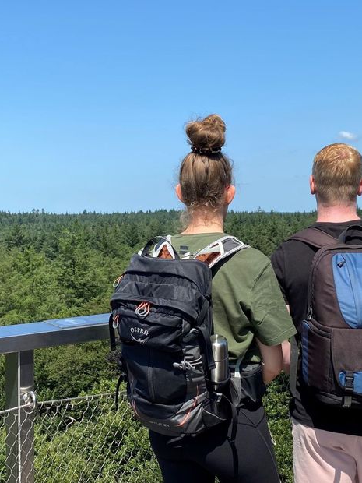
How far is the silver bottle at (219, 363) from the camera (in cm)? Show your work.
Endpoints: (218, 334), (220, 385)
Actual size ≈ 15.6 cm
Size in the image = √((220 - 218)² + (385 - 334)²) = 51 px
Focal length ≈ 560 px
Depth = focal length · actual size / size in the image = 560 · 15.6 / 51 = 171.3 cm
